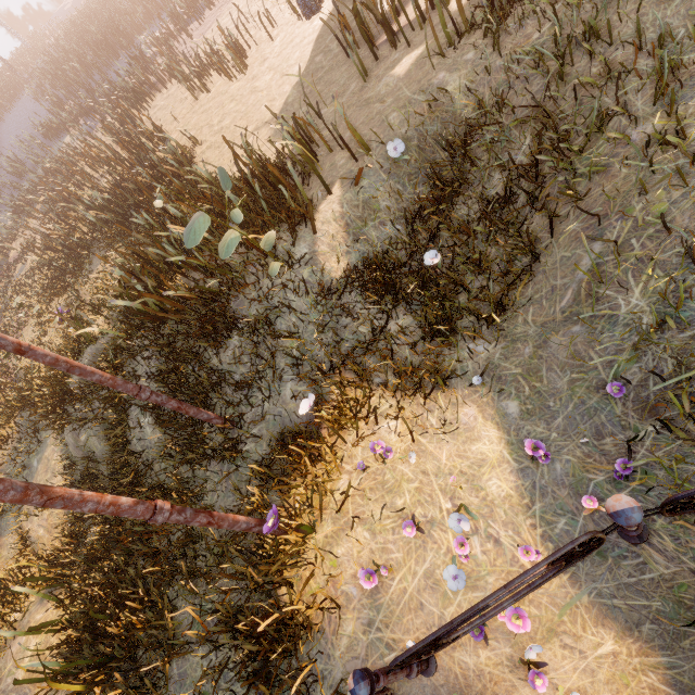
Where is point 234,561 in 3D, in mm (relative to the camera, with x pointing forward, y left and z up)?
(4770, 1558, -2944)

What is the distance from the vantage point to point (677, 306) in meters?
2.58

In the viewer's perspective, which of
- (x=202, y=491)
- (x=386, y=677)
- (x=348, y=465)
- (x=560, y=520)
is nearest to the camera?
(x=386, y=677)

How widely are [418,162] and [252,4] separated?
51.5ft

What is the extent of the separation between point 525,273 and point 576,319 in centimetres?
93

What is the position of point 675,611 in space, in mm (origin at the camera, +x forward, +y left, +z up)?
(2471, -2336, -1880)

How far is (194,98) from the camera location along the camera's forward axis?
1405 cm

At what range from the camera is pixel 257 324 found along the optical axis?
5.79m

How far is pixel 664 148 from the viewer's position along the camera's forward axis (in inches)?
112

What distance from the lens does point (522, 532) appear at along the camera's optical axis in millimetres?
3121

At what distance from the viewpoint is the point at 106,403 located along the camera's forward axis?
719cm

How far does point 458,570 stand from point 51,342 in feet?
51.4

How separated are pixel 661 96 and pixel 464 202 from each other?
200 centimetres

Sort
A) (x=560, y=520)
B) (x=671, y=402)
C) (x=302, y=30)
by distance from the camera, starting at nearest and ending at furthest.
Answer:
(x=671, y=402), (x=560, y=520), (x=302, y=30)

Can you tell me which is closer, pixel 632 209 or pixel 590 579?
pixel 590 579

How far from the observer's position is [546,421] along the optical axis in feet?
11.2

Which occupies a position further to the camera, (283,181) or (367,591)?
(283,181)

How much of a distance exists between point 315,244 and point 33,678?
877 centimetres

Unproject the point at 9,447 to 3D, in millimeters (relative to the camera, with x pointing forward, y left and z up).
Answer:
(9984, 9719, -2886)

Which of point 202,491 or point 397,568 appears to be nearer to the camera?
point 397,568

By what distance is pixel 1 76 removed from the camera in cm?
3959

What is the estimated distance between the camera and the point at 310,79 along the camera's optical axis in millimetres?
9852

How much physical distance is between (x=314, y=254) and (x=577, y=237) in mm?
3534
